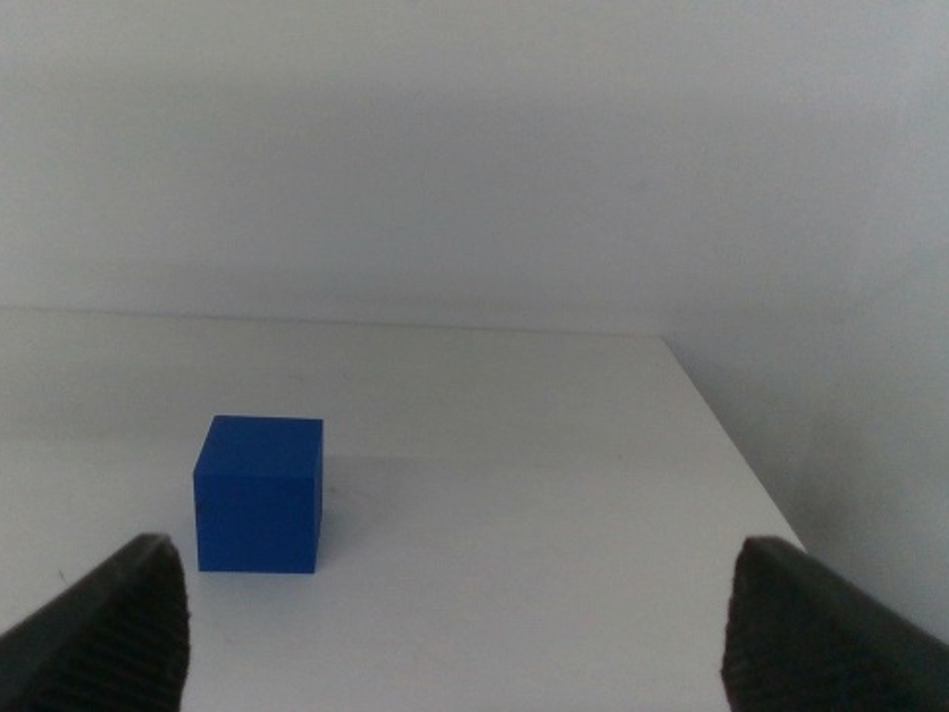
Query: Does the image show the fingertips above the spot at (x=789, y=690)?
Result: yes
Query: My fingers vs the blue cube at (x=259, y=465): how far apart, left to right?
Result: left 7.1 cm
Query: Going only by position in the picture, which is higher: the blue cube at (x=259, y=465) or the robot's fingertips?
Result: the blue cube at (x=259, y=465)
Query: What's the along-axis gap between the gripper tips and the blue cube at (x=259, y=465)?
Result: 23.7 cm
